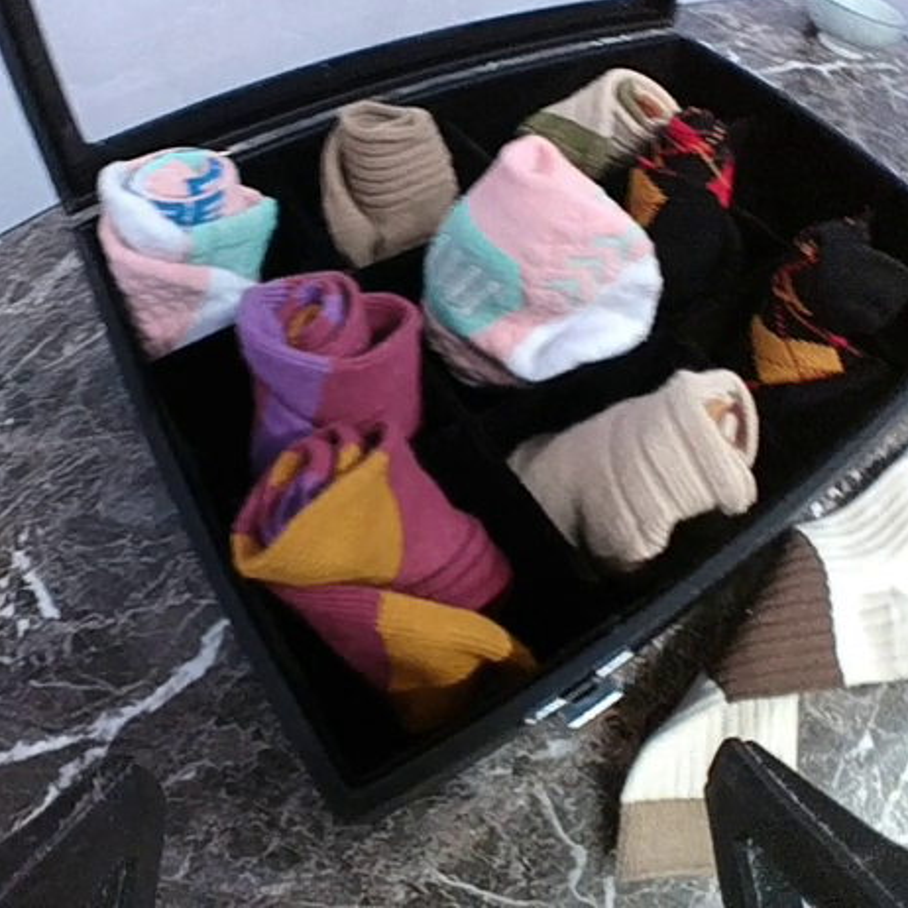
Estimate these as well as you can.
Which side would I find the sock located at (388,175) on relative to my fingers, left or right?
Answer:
left
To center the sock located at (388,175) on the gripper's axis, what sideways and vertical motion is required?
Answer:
left 17 mm, up 79 mm
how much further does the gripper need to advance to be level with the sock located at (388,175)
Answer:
approx. 213 mm
